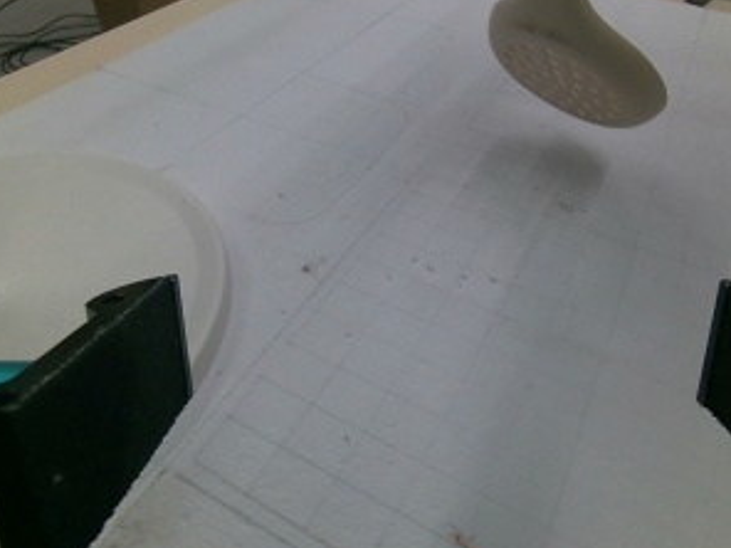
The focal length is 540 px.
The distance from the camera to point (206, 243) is two hundred fifty-eight millimetres.
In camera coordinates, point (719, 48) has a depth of four hundred sixty millimetres.
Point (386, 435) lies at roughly two hundred millimetres from the camera.
